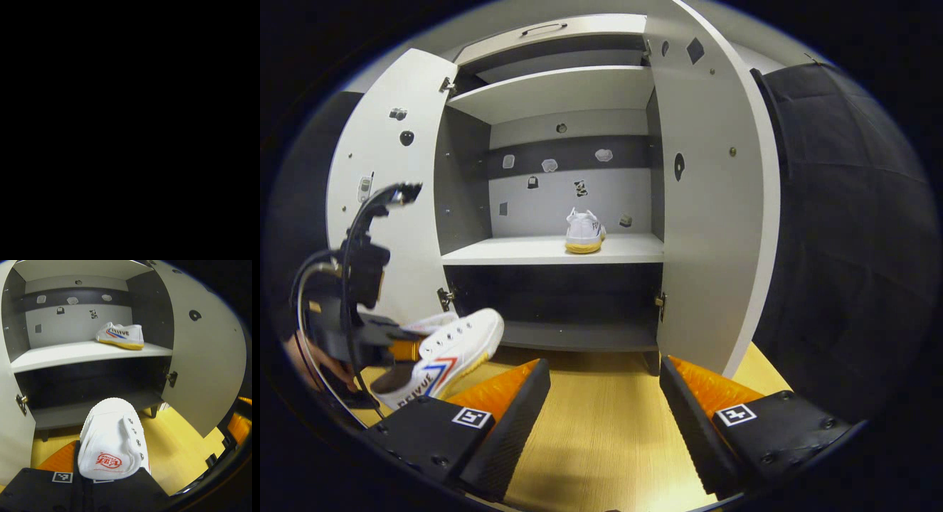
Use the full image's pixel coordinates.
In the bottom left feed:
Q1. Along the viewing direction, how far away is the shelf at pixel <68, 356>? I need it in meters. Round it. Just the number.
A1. 0.23

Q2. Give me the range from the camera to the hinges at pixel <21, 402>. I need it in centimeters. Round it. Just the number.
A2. 18

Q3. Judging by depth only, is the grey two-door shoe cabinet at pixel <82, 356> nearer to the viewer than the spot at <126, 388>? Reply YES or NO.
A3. YES.

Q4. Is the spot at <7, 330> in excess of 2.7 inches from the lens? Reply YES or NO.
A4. YES.

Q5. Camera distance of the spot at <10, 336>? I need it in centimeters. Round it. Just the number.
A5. 16

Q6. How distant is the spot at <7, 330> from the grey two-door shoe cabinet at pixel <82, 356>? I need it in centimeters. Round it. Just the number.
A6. 21

